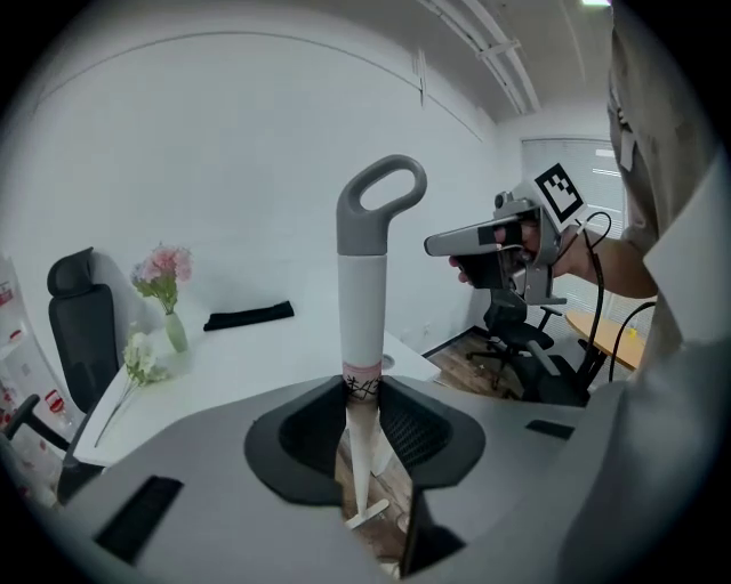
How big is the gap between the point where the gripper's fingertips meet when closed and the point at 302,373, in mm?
369

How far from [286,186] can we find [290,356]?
2.128 feet

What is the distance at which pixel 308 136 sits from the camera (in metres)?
0.579

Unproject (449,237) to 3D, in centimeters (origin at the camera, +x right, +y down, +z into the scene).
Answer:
(9.6, -5.9, 17.6)

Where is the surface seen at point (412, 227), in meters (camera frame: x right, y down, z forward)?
(0.310, -0.399, 1.026)

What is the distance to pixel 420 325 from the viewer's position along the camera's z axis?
54.18 inches

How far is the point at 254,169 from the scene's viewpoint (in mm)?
524

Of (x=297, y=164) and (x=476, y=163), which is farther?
(x=476, y=163)

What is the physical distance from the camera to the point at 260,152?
512 millimetres

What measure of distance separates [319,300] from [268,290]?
0.809ft

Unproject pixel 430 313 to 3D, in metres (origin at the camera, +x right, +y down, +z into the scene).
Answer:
(0.559, 0.190, 1.390)

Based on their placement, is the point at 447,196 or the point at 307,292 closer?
the point at 307,292

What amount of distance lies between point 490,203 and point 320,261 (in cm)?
194.4

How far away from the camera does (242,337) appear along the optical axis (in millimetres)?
515

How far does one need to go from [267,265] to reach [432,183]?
112.1 cm

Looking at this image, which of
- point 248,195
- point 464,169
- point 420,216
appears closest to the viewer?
point 248,195

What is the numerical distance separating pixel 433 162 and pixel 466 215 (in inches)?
23.22

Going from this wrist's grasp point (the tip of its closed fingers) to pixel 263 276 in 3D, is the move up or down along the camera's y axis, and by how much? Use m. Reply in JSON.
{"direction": "up", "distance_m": 0.114}

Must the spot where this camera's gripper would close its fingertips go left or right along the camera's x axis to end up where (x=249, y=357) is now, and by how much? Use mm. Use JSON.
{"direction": "left", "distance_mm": 338}

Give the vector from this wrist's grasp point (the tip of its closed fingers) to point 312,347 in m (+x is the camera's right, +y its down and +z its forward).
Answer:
(-0.166, 0.123, 0.397)

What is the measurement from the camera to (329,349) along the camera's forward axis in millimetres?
504

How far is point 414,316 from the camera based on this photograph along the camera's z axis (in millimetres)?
1288

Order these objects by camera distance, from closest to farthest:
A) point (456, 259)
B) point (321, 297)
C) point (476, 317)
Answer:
point (456, 259) → point (321, 297) → point (476, 317)

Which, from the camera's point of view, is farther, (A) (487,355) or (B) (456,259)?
(A) (487,355)

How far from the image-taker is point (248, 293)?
0.659 m

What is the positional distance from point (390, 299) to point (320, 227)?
2.027 ft

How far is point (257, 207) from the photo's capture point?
58.1 cm
